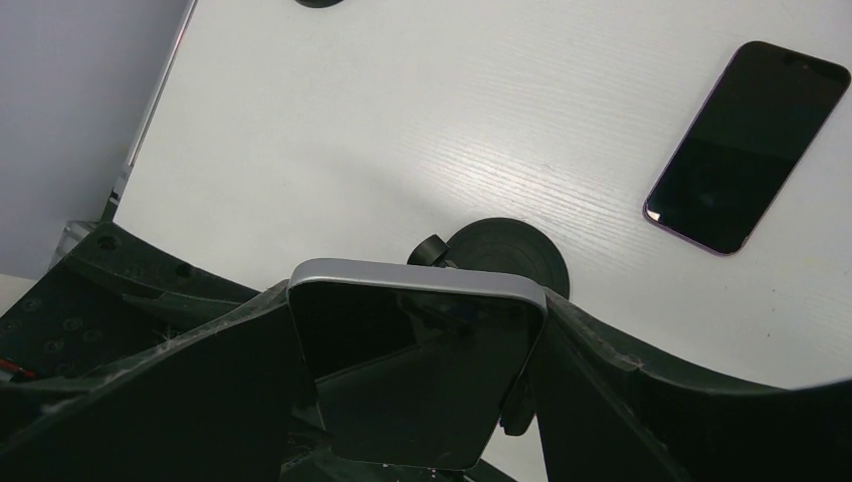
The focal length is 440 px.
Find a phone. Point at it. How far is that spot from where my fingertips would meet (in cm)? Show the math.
Where the fingertips would meet: pixel (415, 292), depth ≈ 14.9 cm
Phone: pixel (773, 99), depth ≈ 30.2 cm
Ahead = object depth − fingertip depth = 30.2 − 14.9 = 15.3 cm
Right of the fingertips ≈ 24.9 cm
Down from the fingertips ≈ -11.6 cm
Straight-line distance = √(ahead² + right² + down²) = √(15.3² + 24.9² + (-11.6)²) = 31.4 cm
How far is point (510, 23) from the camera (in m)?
0.38
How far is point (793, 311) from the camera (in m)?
0.30
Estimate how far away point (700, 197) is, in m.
0.31
